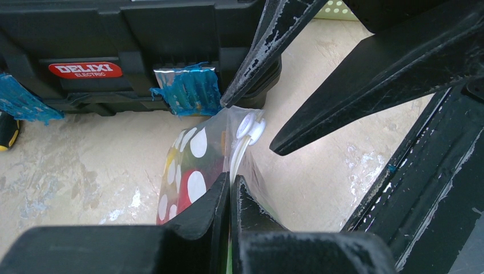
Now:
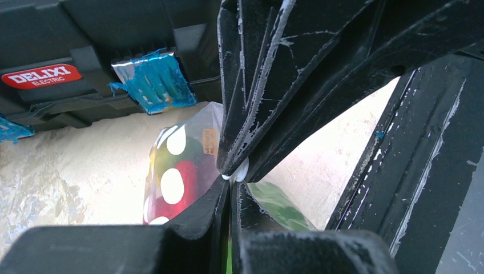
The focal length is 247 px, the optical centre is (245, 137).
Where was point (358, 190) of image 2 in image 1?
[364, 219]
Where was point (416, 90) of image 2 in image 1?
[433, 130]
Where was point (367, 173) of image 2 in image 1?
[374, 204]
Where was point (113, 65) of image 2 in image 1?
[155, 71]
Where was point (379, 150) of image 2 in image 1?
[390, 184]
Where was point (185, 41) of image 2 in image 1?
[229, 60]
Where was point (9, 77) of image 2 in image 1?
[56, 66]
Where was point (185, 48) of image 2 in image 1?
[227, 66]
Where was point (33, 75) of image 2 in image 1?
[78, 67]
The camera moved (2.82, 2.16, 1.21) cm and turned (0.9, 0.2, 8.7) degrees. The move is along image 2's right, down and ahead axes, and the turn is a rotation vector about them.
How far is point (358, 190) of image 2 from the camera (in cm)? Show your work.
Match in image 1: (364, 219)
Lens distortion: small
Without the rotation = (364, 219) rotated by (-0.9, -0.2, -8.7) degrees = (375, 204)
Shift in x = 375 - 358 = 17 px
Pixels from centre = 375 - 245 = 130 px
Depth = (focal length * move right - pixels from centre * move ahead) / shift = (247 * 2.82 - 130 * 1.21) / 17 = (696.54 - 157.3) / 17 = 539.24 / 17 = 31.7 cm
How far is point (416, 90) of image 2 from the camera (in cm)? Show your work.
Match in image 1: (433, 130)
Lens distortion: small
Without the rotation = (433, 130) rotated by (-0.9, -0.2, -8.7) degrees = (429, 106)
Shift in y = 106 - 90 = 16 px
Pixels from centre = 106 - 137 = -31 px
Depth = (focal length * move down - pixels from centre * move ahead) / shift = (247 * 2.16 - (-31) * 1.21) / 16 = (533.52 - (-37.51)) / 16 = 571.03 / 16 = 35.7 cm
